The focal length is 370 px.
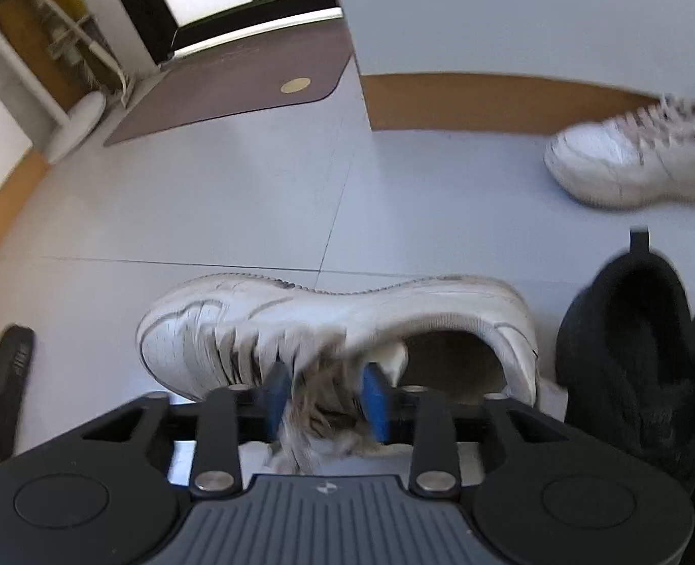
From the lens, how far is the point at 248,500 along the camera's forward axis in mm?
50

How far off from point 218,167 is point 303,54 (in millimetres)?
371

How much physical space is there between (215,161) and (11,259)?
55.4 centimetres

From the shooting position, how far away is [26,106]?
686 millimetres

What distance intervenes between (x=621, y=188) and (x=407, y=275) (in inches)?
9.80

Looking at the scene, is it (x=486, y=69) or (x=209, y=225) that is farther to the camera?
(x=209, y=225)

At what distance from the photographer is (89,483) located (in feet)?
0.146

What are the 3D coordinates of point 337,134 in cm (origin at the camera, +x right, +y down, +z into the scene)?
(-1.3, -20.2, 49.1)

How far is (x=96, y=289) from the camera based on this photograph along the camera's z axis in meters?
0.438

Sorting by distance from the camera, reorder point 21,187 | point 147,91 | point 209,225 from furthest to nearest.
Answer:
point 147,91 > point 21,187 > point 209,225

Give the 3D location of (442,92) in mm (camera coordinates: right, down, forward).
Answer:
(114, -222, 395)

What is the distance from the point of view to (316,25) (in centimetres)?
77.7

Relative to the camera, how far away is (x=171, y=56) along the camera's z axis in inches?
34.85

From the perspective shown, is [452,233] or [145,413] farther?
[452,233]

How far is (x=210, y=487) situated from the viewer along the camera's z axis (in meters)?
0.052

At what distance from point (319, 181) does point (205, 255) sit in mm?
162

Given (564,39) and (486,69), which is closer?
(564,39)

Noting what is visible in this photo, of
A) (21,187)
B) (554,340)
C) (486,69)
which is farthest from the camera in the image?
(21,187)

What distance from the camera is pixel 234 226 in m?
0.434

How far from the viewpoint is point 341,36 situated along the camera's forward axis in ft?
2.308

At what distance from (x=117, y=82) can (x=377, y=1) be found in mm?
1000

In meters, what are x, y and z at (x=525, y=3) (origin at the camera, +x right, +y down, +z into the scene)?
(0.179, -0.270, 0.262)

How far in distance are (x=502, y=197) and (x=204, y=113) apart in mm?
567
